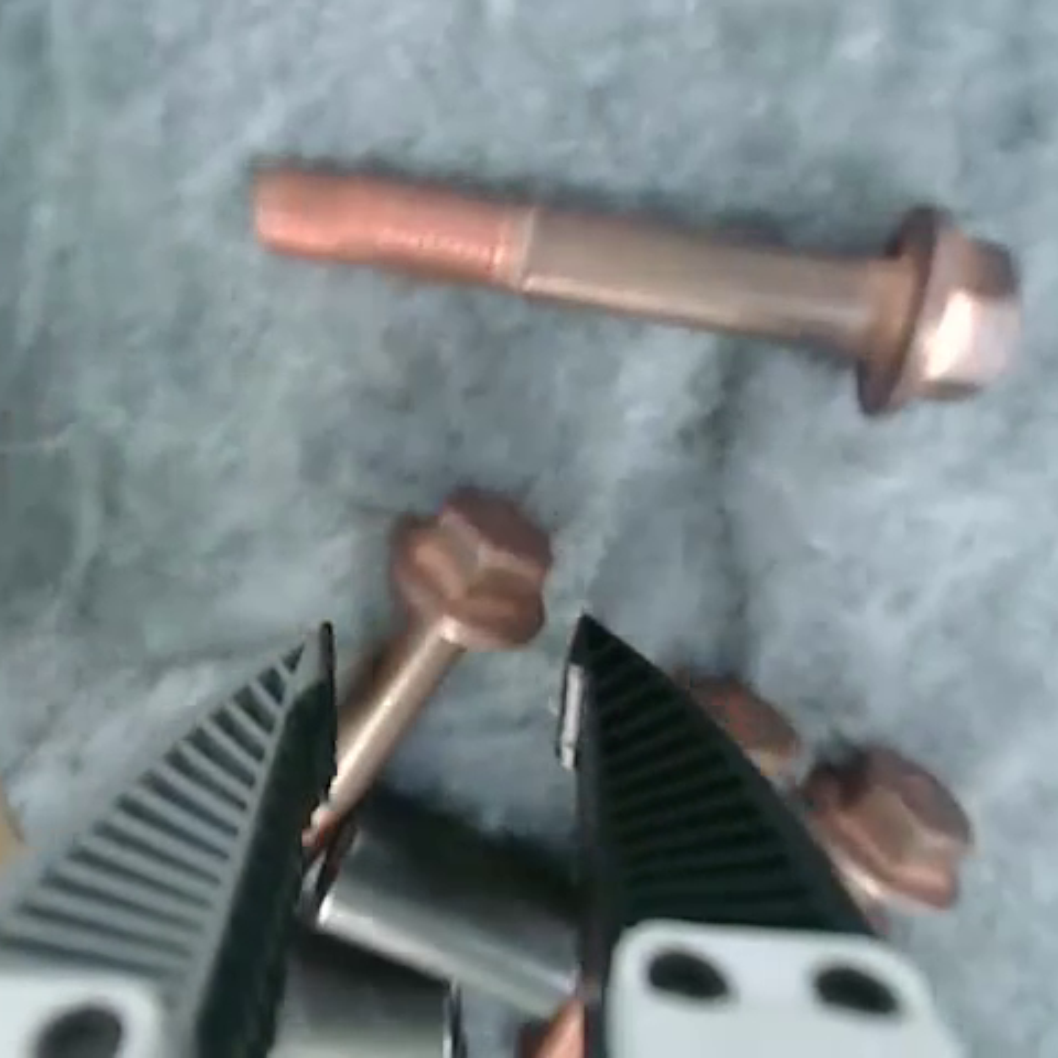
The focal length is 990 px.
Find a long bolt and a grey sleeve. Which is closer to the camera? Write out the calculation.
Long bolt: pixel (620, 265), depth ≈ 10.8 cm
Grey sleeve: pixel (430, 904), depth ≈ 13.6 cm
Comparison: 10.8 < 13.6
Answer: long bolt
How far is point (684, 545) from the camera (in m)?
0.12
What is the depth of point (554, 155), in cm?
11.2
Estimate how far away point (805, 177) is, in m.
0.11
